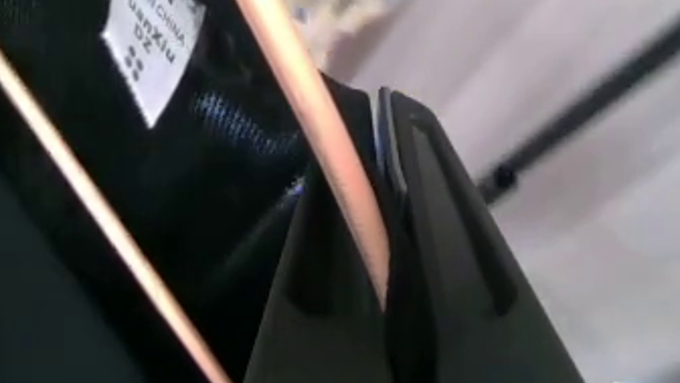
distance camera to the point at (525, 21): 39 in
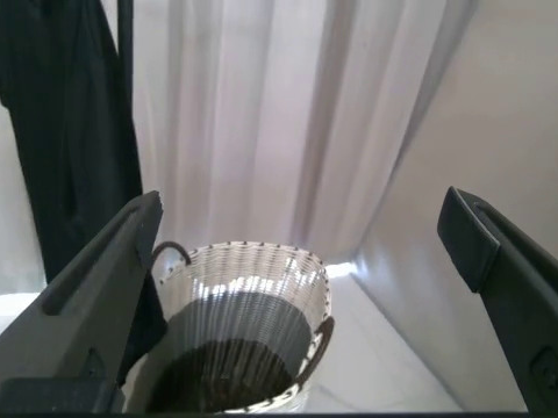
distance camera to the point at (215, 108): 43 in
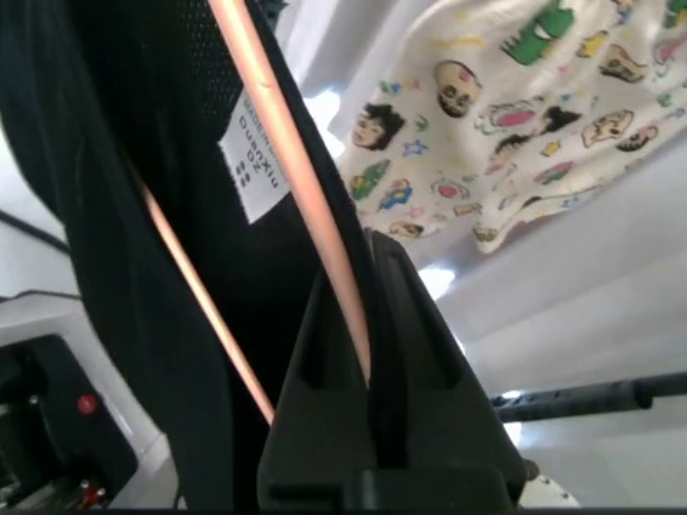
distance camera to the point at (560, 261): 41 in
